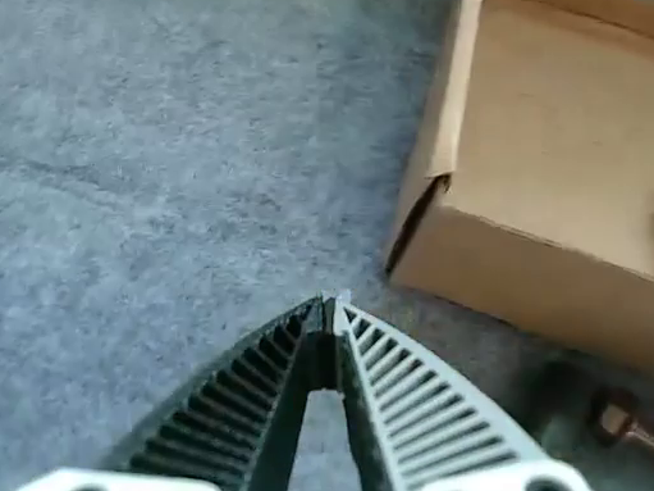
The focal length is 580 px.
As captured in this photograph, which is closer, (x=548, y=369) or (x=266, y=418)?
(x=266, y=418)

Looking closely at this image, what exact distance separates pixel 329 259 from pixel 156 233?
0.055m

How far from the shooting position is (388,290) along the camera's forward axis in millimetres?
191

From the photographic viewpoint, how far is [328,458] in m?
0.165

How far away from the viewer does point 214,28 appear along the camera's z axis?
0.749 ft

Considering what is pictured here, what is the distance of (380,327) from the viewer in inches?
4.54

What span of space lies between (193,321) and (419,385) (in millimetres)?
94

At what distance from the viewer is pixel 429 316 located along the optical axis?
0.188 m

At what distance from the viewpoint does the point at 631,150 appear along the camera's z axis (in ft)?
0.747

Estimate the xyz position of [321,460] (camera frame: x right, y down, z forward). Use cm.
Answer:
(-0.1, 5.9, 16.4)

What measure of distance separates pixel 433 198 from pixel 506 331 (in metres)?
0.077

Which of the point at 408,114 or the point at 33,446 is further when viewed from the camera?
the point at 408,114

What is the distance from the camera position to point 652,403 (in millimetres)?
187

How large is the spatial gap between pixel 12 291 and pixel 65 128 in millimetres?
57

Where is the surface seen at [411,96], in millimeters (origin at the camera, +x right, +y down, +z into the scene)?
(34, -60, 232)

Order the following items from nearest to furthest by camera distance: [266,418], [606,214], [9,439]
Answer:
[266,418], [9,439], [606,214]

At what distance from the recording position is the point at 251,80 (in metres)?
0.221

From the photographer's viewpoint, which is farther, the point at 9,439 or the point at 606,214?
the point at 606,214

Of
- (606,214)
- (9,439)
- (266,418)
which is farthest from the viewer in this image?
(606,214)

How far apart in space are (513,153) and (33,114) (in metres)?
0.169

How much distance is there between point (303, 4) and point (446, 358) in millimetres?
157

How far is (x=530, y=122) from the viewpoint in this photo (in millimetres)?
224

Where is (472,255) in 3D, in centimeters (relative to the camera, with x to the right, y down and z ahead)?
(3.9, 0.3, 15.5)
